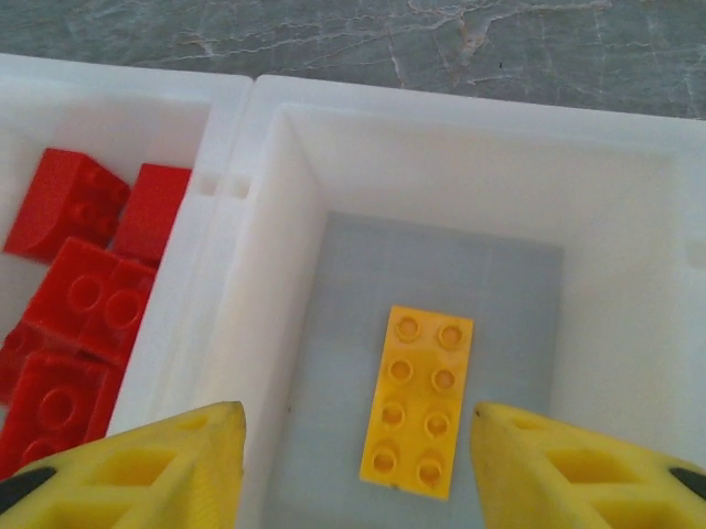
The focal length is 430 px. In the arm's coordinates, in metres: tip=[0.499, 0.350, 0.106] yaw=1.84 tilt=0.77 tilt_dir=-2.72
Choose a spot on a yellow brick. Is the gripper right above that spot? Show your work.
Yellow brick: pixel (415, 413)
Spot straight below the gripper: (385, 411)
Error right in the image ≈ 0.011 m
Error up in the image ≈ -0.001 m
Image right, in the arm's axes = (cos(yaw), sin(yaw)) = (cos(1.84), sin(1.84)) = (-0.266, 0.964)
Image up, in the arm's axes = (-sin(yaw), cos(yaw)) = (-0.964, -0.266)
Move = error right × image right + error up × image up = 0.011 × (-0.266, 0.964) + (-0.001) × (-0.964, -0.266) = (-0.002, 0.011) m
New position = tip + move = (0.499, 0.350) + (-0.002, 0.011) = (0.497, 0.361) m
Length of the move = √((-0.002)² + 0.011²) = 0.011 m
Lined up (within 0.02 m)? 0.011 < 0.02, so yes
